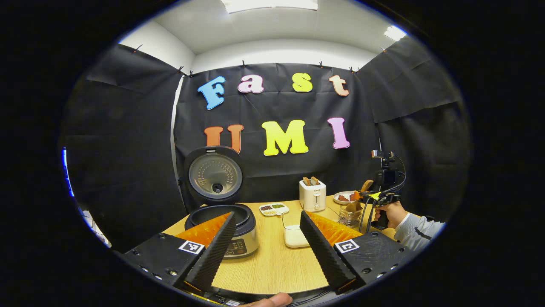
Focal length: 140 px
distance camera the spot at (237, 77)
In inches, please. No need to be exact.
39

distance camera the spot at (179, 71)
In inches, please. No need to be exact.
32

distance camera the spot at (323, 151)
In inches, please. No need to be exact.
37

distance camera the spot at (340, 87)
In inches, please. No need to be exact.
38

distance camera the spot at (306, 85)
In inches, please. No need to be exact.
39

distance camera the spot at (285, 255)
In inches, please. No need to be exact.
12

